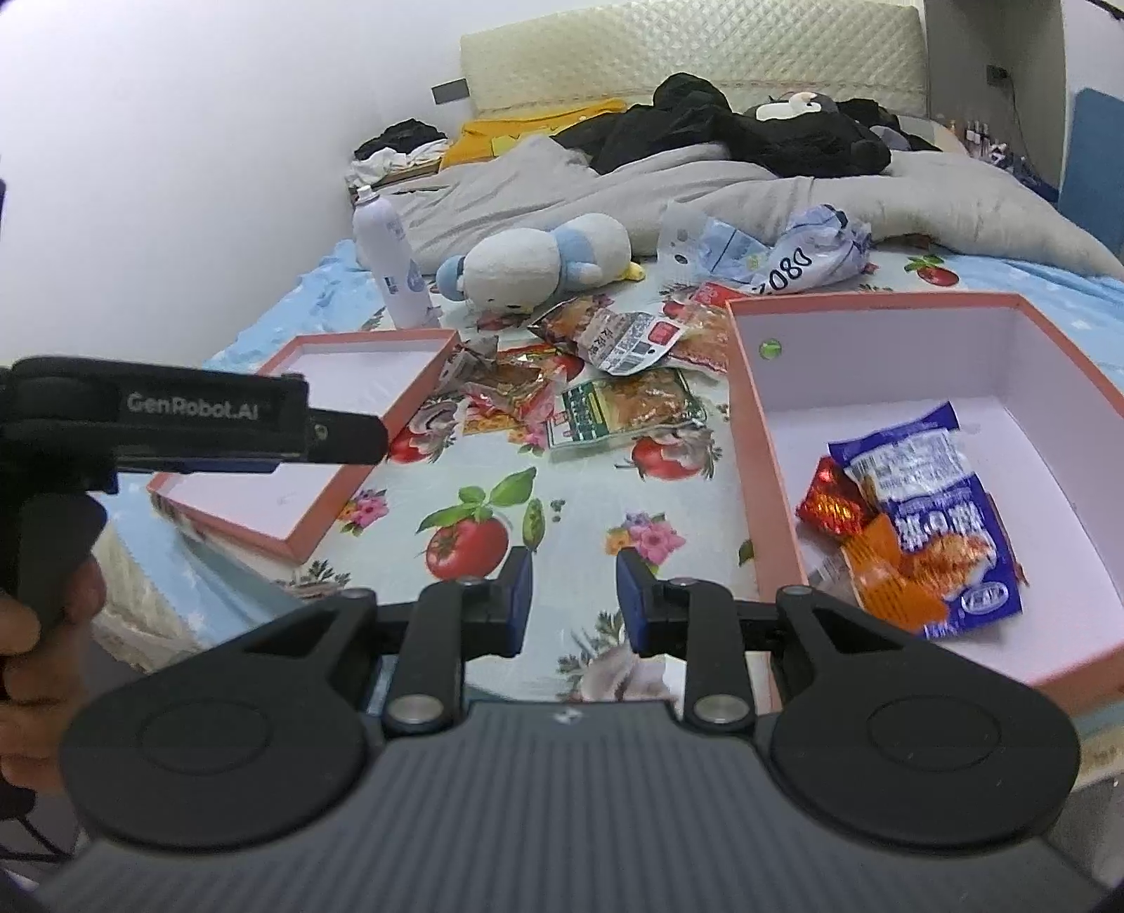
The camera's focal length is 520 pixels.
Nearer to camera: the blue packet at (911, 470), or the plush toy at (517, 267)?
blue packet
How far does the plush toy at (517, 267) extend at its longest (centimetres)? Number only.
26.4
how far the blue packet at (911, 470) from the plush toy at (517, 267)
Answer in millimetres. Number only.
498
